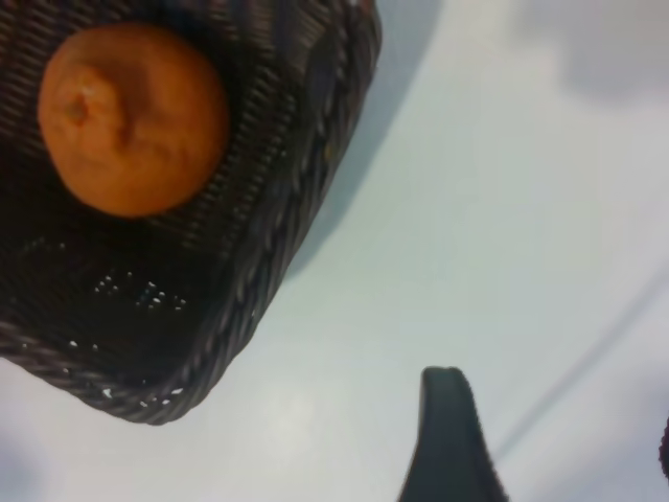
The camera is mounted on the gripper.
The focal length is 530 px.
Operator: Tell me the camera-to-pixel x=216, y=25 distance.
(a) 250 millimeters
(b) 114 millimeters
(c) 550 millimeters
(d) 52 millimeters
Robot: a
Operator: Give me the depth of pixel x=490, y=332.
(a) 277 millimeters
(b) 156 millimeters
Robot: a
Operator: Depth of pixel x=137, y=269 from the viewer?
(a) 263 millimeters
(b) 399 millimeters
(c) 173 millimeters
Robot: a
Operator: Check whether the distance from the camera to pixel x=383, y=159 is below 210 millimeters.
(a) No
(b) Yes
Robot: a
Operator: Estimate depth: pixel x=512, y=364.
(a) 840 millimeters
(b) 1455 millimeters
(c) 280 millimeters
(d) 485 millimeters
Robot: c
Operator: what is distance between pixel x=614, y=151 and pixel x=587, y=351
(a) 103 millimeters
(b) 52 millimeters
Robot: a
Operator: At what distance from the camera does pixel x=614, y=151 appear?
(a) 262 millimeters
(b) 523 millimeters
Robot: a
